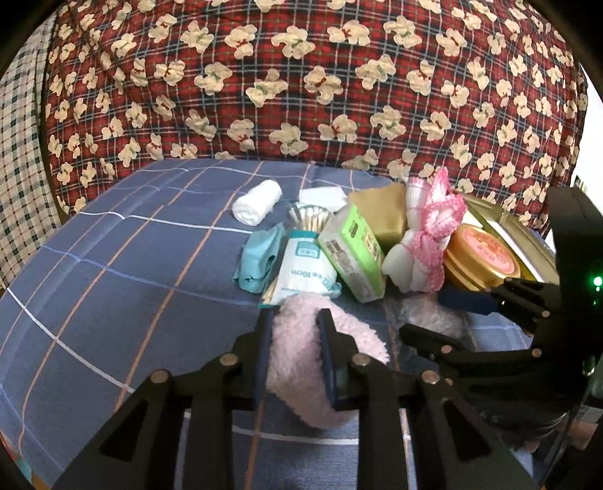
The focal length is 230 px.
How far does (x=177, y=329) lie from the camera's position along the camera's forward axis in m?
0.14

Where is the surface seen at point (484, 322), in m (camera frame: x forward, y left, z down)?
(0.168, -0.192, 0.066)

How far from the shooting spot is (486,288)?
0.15 metres

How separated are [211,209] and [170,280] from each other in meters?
0.12

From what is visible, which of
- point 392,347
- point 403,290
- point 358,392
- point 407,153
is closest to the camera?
point 358,392

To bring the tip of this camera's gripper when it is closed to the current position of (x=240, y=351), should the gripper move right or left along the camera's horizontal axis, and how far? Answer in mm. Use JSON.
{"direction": "left", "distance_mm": 22}

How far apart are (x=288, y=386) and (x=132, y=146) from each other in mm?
641

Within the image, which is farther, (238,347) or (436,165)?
(436,165)

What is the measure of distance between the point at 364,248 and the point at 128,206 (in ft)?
1.04

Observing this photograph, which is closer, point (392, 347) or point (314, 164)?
point (392, 347)

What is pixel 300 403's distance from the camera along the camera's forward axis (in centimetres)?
9.1

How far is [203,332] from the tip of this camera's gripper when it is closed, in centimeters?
6.8

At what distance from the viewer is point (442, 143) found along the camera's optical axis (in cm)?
37.7

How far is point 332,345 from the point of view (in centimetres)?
8.7

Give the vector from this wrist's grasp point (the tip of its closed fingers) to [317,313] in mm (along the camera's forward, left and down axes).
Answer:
(-13, -12, -6)

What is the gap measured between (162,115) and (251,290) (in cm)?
48.0

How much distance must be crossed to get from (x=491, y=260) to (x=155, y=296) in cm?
30.8

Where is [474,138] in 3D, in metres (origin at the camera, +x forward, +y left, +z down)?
(0.356, -0.415, -0.274)

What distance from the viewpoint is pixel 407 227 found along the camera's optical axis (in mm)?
178

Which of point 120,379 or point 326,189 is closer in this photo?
point 120,379

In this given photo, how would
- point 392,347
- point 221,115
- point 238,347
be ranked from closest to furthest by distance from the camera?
point 238,347 → point 392,347 → point 221,115

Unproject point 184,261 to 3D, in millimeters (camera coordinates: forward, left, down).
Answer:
(197, 103, 4)

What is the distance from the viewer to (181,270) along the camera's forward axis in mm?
189

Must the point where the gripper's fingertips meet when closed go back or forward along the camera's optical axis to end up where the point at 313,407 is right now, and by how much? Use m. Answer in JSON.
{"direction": "back", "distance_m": 0.042}

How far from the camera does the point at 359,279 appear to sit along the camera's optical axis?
6.60 inches

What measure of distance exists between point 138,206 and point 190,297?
0.20m

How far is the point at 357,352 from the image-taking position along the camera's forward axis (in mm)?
84
